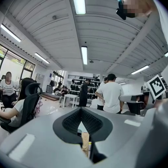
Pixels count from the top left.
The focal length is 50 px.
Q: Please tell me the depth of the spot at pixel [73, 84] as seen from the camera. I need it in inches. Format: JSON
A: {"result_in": 134.3}
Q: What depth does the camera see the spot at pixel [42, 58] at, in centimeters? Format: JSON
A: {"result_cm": 207.3}
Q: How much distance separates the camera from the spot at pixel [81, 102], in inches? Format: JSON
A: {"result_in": 76.8}
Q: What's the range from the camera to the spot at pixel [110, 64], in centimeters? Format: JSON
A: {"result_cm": 287.9}
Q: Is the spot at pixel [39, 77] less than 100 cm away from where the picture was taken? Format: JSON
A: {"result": false}
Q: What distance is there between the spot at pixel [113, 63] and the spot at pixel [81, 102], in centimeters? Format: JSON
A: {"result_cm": 270.1}
